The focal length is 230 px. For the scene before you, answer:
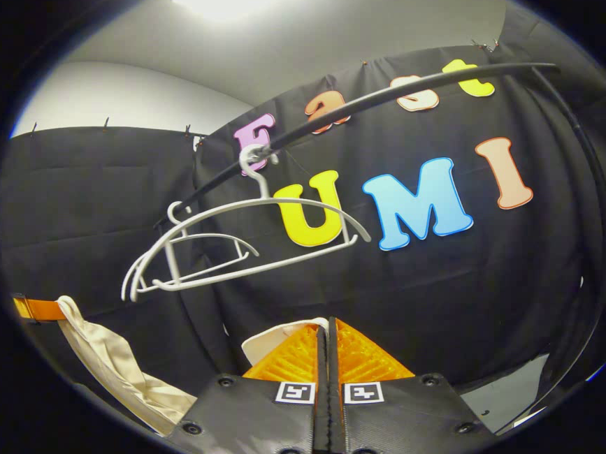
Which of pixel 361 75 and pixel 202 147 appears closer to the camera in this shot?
pixel 361 75

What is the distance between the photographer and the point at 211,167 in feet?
3.854

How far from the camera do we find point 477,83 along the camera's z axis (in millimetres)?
540

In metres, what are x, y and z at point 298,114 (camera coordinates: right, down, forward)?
(-0.038, -0.615, 0.959)

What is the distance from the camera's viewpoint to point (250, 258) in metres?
1.077

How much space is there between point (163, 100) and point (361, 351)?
284.6 centimetres

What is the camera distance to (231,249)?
1132 mm

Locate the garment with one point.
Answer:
(277, 341)

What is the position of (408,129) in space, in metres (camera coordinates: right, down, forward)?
(0.399, -0.433, 0.719)

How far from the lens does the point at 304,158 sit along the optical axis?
3.087ft

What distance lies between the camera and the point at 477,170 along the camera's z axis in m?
0.590

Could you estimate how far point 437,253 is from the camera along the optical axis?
0.677 metres

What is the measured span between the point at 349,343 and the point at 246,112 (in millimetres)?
1331

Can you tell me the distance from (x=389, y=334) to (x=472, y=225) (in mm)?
571

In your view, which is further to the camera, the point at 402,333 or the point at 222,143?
the point at 222,143

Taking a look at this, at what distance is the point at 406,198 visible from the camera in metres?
0.726

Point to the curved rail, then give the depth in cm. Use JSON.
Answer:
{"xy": [410, 86], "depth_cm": 16.8}

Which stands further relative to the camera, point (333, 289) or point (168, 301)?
point (168, 301)

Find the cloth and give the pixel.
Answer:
(110, 362)

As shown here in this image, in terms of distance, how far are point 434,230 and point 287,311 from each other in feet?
2.444
